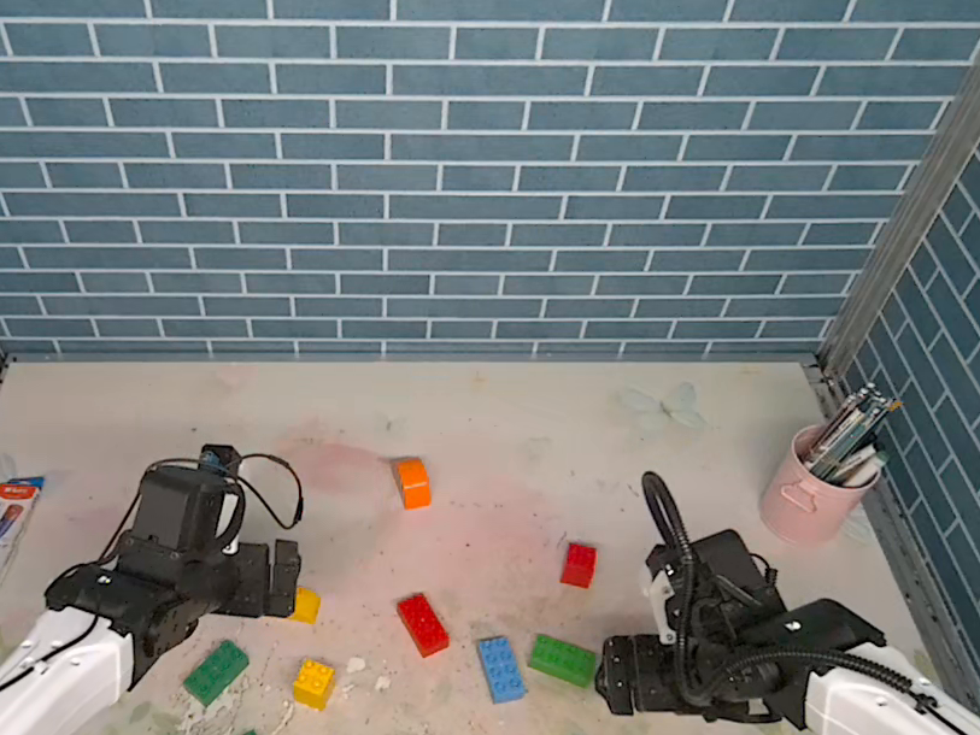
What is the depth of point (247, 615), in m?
0.772
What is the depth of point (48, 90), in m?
0.970
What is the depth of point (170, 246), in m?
1.129
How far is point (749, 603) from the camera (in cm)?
66.0
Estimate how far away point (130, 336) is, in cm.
125.1
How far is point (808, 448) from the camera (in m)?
1.013
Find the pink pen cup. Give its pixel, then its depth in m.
(798, 504), 1.001 m
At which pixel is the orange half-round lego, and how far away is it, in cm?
(410, 472), 110.2 cm
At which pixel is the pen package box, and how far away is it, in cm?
(3, 521), 104.6 cm
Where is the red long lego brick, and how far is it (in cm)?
(428, 633), 96.2 cm
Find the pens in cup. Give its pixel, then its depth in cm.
(848, 450), 98.2 cm
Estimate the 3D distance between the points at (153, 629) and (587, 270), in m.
0.779
